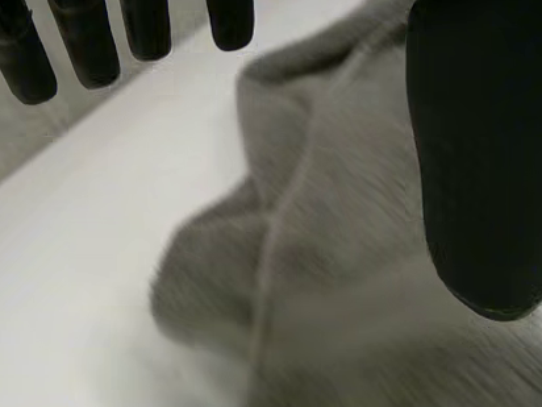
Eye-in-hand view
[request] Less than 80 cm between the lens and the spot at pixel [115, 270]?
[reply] Yes.
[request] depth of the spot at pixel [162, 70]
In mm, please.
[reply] Roughly 731 mm.
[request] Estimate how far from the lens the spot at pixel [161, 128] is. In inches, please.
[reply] Roughly 22.0 in.
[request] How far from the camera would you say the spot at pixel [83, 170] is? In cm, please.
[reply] Roughly 56.2 cm.
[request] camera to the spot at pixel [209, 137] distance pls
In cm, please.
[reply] Roughly 48.6 cm.
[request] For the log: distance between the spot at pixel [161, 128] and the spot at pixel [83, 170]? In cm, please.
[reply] Roughly 9.9 cm.
